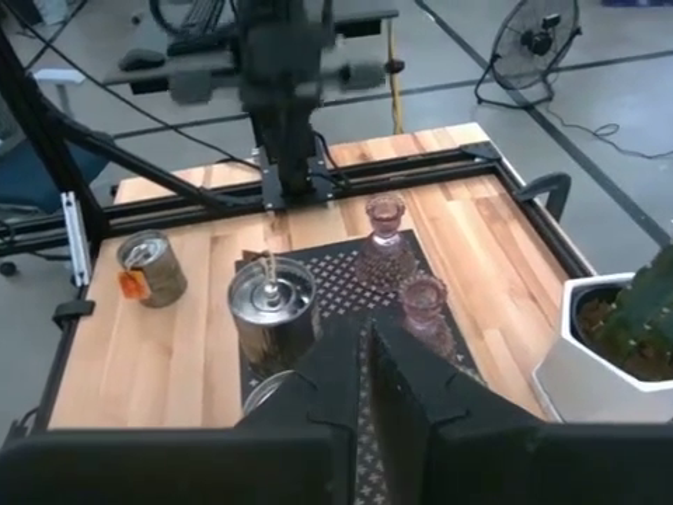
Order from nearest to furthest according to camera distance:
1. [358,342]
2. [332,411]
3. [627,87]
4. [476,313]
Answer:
[332,411] → [358,342] → [476,313] → [627,87]

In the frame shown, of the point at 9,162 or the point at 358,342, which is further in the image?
the point at 9,162

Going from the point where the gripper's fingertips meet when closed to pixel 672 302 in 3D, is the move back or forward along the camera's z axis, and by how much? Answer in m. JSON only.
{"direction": "forward", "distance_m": 0.259}

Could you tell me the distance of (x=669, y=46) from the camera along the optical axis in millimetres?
3139

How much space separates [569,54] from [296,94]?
11.466ft

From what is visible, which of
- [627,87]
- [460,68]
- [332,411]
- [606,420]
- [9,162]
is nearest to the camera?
[332,411]

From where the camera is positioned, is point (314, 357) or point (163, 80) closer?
point (314, 357)

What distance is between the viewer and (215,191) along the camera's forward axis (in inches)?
33.89

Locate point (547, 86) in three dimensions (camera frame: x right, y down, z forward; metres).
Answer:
(1.273, -1.005, 2.788)

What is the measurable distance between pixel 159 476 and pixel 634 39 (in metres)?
4.168

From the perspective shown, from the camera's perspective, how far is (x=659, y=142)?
236.3 cm

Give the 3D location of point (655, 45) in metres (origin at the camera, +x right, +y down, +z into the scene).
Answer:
(2.184, -1.417, 3.178)

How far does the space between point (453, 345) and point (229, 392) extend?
0.986 ft

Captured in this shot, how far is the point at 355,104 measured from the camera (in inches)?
112.22

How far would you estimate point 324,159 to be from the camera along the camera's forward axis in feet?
2.902

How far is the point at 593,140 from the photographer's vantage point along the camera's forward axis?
95.18 inches

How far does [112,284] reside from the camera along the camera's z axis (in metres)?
0.724

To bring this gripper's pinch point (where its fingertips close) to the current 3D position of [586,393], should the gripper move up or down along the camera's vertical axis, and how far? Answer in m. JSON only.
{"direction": "down", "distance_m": 0.117}

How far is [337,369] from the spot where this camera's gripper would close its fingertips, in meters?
0.035

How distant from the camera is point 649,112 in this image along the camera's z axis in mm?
2567

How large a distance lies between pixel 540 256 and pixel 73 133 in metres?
0.730

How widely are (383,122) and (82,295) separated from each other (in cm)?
221.1

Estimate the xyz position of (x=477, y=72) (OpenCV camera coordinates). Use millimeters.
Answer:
(944, -1210, 3087)

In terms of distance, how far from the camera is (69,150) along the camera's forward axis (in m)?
0.697

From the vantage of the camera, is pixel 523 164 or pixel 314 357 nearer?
pixel 314 357

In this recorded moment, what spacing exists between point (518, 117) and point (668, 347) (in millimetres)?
2498

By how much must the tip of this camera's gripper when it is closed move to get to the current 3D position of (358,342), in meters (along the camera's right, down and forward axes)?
(-0.002, -0.002, -0.022)
